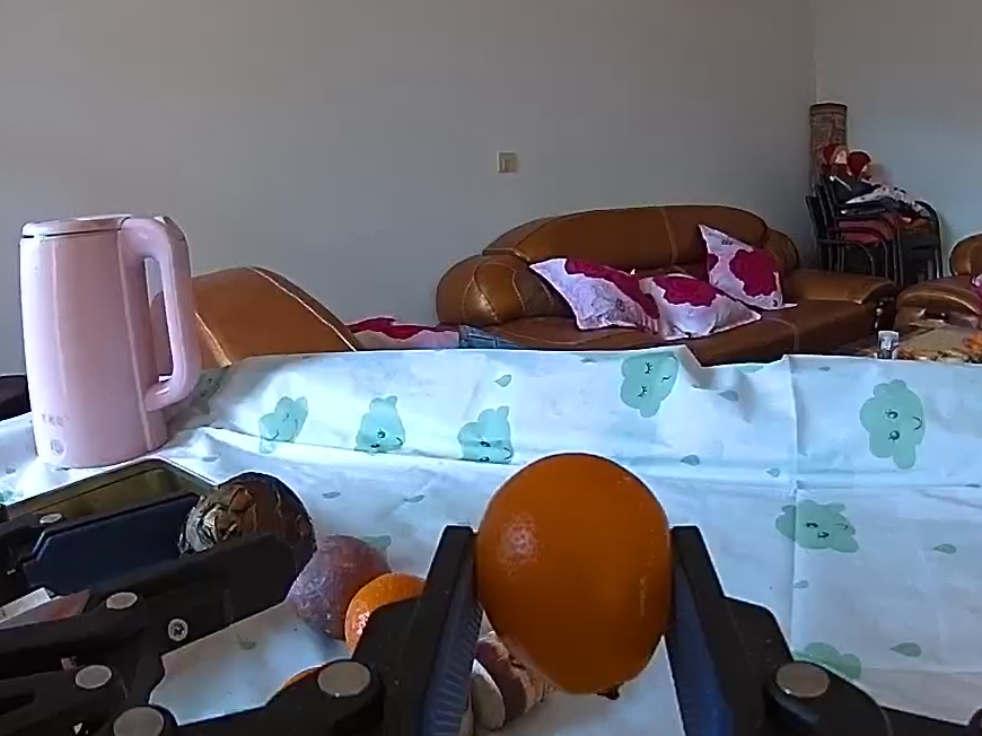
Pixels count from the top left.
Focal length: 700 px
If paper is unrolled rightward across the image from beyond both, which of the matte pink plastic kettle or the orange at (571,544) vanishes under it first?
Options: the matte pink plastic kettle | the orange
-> the matte pink plastic kettle
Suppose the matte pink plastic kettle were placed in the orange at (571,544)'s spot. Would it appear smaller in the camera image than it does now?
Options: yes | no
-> no
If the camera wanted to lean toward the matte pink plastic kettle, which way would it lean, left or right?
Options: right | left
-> left
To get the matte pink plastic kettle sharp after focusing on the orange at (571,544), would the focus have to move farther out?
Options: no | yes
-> yes
